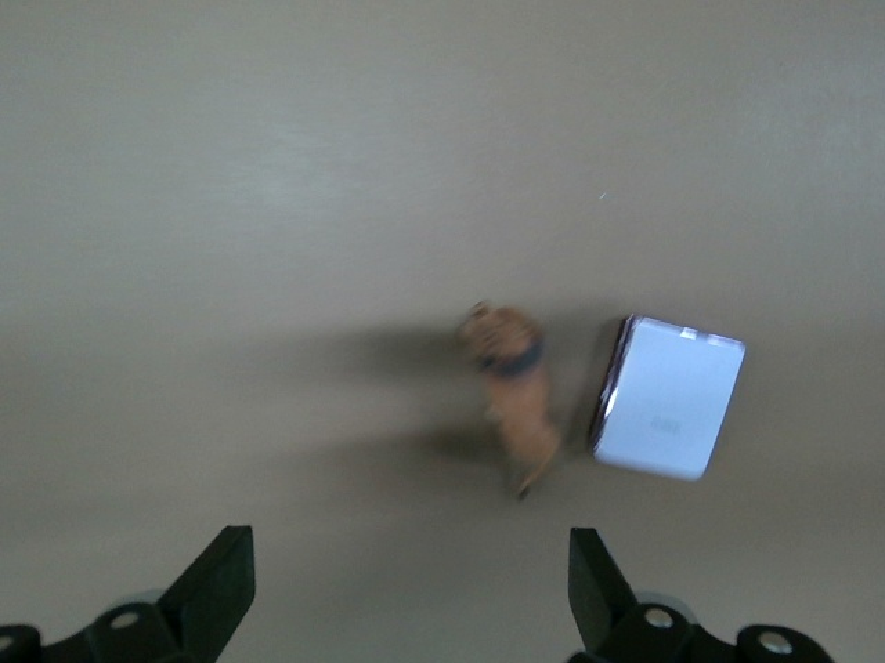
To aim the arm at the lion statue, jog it 4.4cm right and 2.2cm up.
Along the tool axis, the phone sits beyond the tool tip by 15.1cm.
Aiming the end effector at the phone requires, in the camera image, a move up.
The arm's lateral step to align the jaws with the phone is 14.1cm right.
